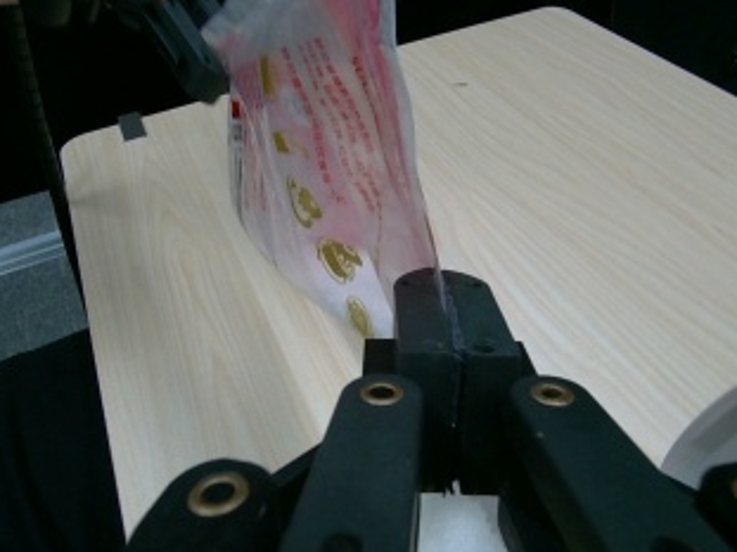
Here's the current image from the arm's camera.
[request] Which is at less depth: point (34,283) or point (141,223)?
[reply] The nearer one is point (141,223).
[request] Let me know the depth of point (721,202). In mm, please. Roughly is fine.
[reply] Maybe 387 mm.
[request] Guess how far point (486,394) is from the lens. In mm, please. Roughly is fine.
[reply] Maybe 78 mm.
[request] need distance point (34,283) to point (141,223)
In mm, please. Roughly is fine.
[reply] Best guess: 984 mm.
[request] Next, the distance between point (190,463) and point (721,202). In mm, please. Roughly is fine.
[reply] My estimate is 417 mm.
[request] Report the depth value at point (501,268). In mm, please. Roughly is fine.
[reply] 358 mm or so.
